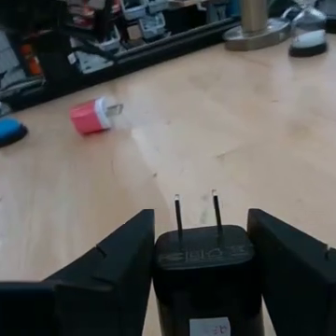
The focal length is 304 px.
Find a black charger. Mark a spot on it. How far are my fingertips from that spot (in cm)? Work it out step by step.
Where the fingertips would meet: pixel (200, 222), depth: about 10.9 cm
Black charger: pixel (206, 272), depth: about 8.3 cm
Forward = object depth - fingertip depth = 8.3 - 10.9 = -2.6 cm
Right of the fingertips: about -0.1 cm
Down from the fingertips: about 0.9 cm
Straight-line distance = sqrt(forward^2 + right^2 + down^2) = sqrt((-2.6)^2 + (-0.1)^2 + 0.9^2) = 2.8 cm
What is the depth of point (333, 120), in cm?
23.1
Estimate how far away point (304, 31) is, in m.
0.37
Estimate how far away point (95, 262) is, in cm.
6.6
